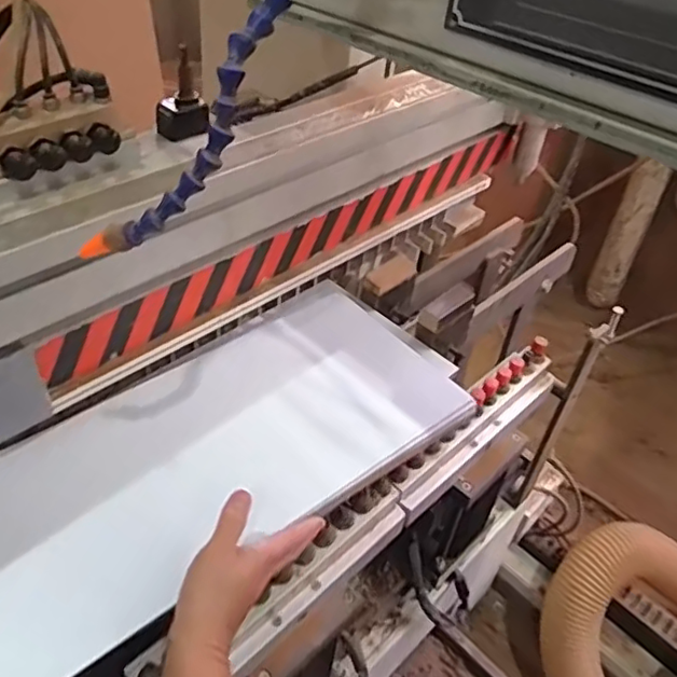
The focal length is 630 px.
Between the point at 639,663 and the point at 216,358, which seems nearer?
the point at 216,358

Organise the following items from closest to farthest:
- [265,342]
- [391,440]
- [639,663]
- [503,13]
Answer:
1. [503,13]
2. [391,440]
3. [265,342]
4. [639,663]

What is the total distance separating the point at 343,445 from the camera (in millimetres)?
625

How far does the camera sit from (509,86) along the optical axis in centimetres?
36.5

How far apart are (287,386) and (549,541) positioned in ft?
3.437

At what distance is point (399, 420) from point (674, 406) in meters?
1.785

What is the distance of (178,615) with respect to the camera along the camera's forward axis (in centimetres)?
47.6

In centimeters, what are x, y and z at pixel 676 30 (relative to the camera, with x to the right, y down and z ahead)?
(16.4, -15.1, 30.6)

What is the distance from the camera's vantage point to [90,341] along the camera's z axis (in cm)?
57.6

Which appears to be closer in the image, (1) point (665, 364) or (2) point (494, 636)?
(2) point (494, 636)

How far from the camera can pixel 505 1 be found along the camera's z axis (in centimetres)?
34.6

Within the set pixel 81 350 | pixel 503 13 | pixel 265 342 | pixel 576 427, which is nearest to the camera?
pixel 503 13

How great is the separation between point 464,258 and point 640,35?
0.665 m

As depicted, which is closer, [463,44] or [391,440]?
[463,44]

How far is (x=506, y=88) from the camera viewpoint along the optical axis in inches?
14.36

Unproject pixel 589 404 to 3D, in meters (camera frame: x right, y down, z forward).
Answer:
(0.744, 0.190, 1.976)

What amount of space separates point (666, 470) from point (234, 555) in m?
1.933

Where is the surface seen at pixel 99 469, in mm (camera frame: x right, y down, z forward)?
(-214, 116, 568)

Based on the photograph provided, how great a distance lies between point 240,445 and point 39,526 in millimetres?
184

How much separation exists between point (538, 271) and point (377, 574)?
1.682ft

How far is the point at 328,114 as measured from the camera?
2.180ft

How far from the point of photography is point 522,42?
1.168 feet

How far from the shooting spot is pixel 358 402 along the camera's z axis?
0.670 m
